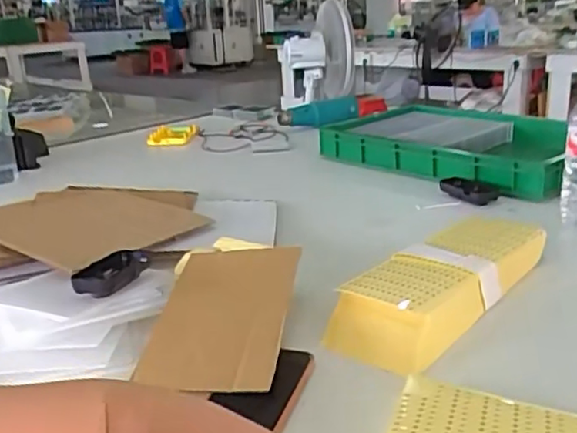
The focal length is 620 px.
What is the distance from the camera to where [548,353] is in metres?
0.638

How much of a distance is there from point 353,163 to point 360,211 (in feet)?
0.624

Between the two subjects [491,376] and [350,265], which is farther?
[350,265]

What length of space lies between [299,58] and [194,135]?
2.839ft

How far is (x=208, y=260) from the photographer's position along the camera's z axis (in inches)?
29.72

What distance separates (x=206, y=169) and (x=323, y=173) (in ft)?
1.068

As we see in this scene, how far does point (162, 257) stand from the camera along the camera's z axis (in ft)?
2.793

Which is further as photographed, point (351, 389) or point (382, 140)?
point (382, 140)

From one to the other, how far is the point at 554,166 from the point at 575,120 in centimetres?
12.7

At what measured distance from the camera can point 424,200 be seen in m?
1.072

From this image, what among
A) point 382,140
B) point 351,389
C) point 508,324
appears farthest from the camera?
point 382,140

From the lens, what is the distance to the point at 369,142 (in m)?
1.281

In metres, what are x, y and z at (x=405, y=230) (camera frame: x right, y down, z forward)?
(0.200, 0.024, 1.045)

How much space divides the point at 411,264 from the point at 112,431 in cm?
45.3

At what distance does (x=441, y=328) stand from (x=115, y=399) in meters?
0.381

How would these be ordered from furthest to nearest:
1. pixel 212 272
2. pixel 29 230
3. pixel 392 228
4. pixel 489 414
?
1. pixel 392 228
2. pixel 29 230
3. pixel 212 272
4. pixel 489 414

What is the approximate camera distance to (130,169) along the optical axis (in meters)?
1.628

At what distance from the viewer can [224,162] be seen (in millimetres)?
1534

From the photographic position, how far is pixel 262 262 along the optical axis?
732 mm

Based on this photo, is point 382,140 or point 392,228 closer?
point 392,228

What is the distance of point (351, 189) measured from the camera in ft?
4.211

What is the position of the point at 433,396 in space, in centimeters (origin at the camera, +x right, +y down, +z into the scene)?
(12.5, 15.6, 52.9)

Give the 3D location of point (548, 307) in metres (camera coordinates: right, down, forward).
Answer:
(0.292, 0.102, 0.681)
